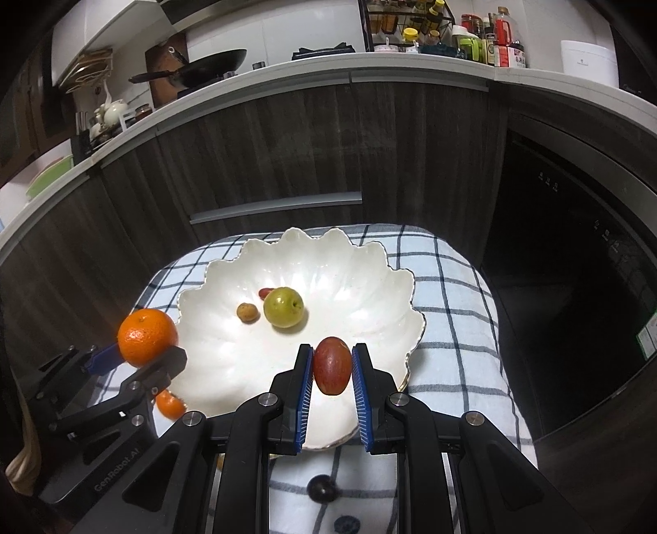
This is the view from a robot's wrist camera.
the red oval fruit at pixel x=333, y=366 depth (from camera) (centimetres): 10.8
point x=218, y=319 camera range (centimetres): 31.0
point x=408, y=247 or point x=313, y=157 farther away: point x=313, y=157
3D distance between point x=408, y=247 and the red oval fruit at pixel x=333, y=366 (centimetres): 31.9
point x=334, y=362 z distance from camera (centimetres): 10.9
